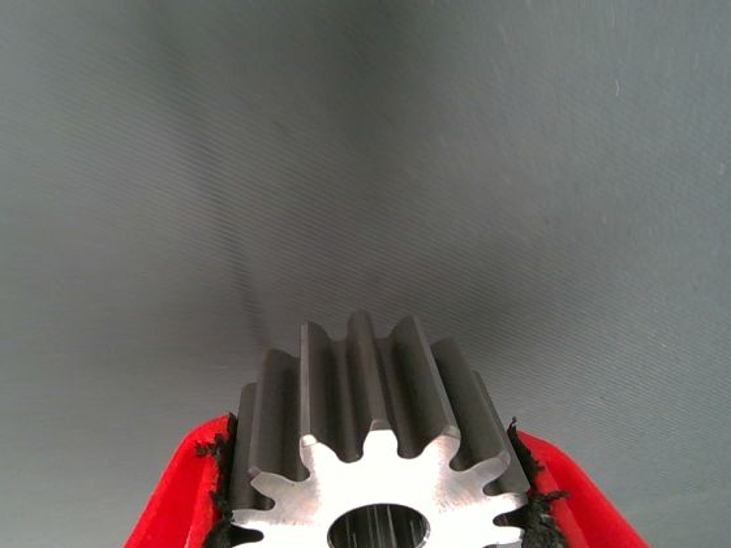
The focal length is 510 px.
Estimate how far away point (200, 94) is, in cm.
10.3
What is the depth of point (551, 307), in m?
0.142
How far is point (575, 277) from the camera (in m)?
0.136
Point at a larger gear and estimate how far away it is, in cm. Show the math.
Pixel: (375, 469)
Opposite edges: (236, 453), (523, 476)
Apparent size = √((523 − 236)² + (476 − 453)²) = 288 px
Actual size ≈ 4.5 cm
Distance from the camera = focal length × actual size ÷ apparent size = 510 × 4.5 ÷ 288 = 8.0 cm
